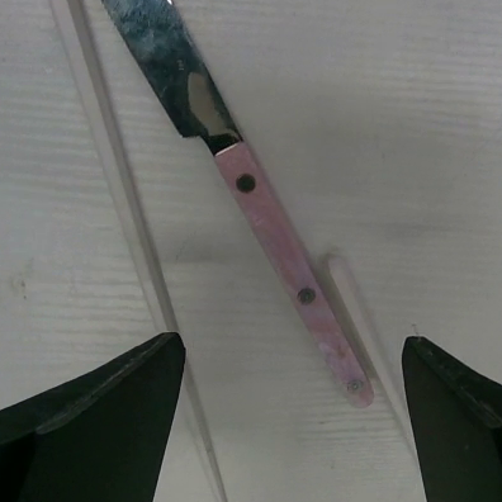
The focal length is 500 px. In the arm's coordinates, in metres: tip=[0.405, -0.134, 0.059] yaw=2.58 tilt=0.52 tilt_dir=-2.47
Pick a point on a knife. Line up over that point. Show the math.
Knife: pixel (142, 10)
Spot straight below the gripper: (277, 294)
Offset right in the image ≈ -0.037 m
Offset up in the image ≈ 0.093 m
Image right, in the arm's axes = (cos(yaw), sin(yaw)) = (cos(2.58), sin(2.58)) = (-0.846, 0.533)
Image up, in the arm's axes = (-sin(yaw), cos(yaw)) = (-0.533, -0.846)
Move = offset right × image right + offset up × image up = -0.037 × (-0.846, 0.533) + 0.093 × (-0.533, -0.846) = (-0.018, -0.098) m
Target = tip + move = (0.405, -0.134) + (-0.018, -0.098) = (0.387, -0.232) m
Length of the move = √((-0.018)² + (-0.098)²) = 0.100 m
Already lined up (within 0.02 m)? 0.100 ≥ 0.02, so no
